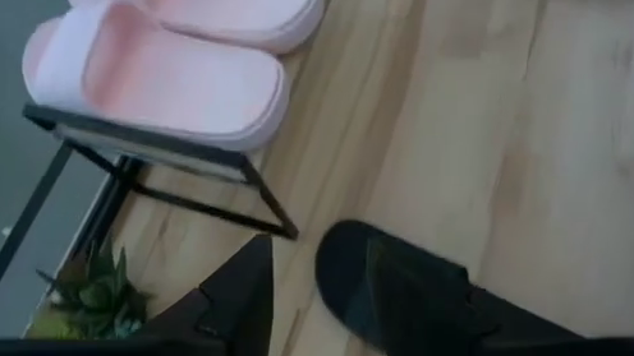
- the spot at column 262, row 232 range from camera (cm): 43.8
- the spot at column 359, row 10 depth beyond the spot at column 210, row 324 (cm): 46.9
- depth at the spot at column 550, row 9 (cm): 48.7
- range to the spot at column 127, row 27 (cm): 32.1
